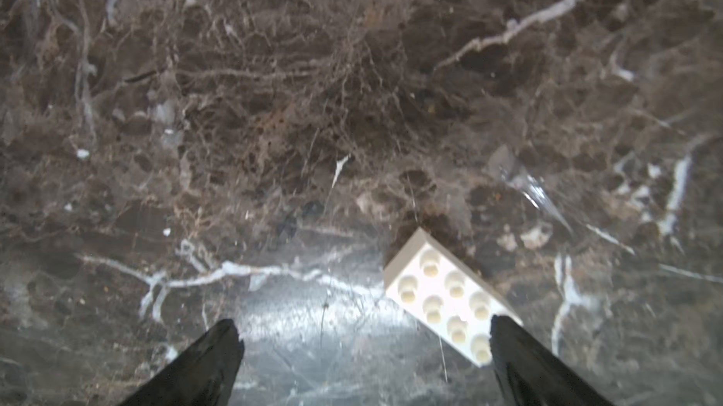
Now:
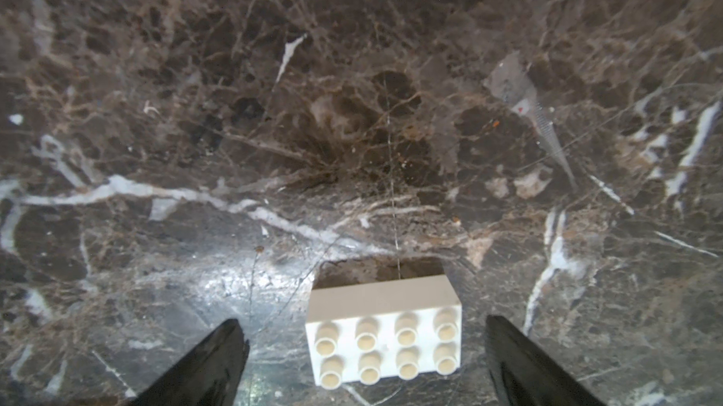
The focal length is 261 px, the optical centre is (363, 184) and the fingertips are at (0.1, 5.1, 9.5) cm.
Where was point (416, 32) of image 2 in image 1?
[427, 142]
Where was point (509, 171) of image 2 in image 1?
[515, 229]
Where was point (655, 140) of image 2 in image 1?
[638, 191]
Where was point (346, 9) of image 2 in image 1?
[376, 135]
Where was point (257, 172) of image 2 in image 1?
[321, 250]
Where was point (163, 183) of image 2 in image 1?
[257, 264]
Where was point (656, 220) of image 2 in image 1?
[657, 256]
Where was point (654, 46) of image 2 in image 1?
[619, 123]
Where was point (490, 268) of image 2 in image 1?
[512, 308]
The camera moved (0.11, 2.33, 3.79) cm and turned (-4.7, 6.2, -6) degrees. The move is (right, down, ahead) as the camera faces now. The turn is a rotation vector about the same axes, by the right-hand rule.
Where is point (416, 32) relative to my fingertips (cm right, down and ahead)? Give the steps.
Match in image 1: (427, 142)
Lens distortion: small
With the camera's turn undone = (427, 142) rotated by (4.7, -6.2, 6) degrees = (404, 126)
Parallax in y = 126 - 32 = 94 px
Pixels from centre = 126 - 184 = -58 px
Depth = (focal length · move down - pixels from centre · move ahead) / parallax = (261 · 2.33 - (-58) · 3.79) / 94 = (608.13 - (-219.82)) / 94 = 827.95 / 94 = 8.8 cm
Right of the camera ≈ 1.8 cm
Down from the camera ≈ -4.8 cm
Offset = (right, down, depth) - fingertips = (1.8, -4.8, 8.8) - (0.1, 5.1, 9.5) = (1.7, -9.9, -0.7) cm
Between the fingers? no
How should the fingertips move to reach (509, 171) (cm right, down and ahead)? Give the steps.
Match in image 1: (515, 229)
Lens distortion: small, but non-square pixels can throw off triangulation
Estimated depth ≈ 11.1 cm
Right of the camera = (x - centre x) · depth / focal length = (509 - 363) · 11.1 / 261 = 6.2 cm
Down from the camera = (y - centre y) · depth / focal length = (171 - 184) · 11.1 / 261 = -0.6 cm
Offset = (right, down, depth) - fingertips = (6.2, -0.6, 11.1) - (0.1, 5.1, 9.5) = (6.1, -5.7, 1.6) cm
Between the fingers? no
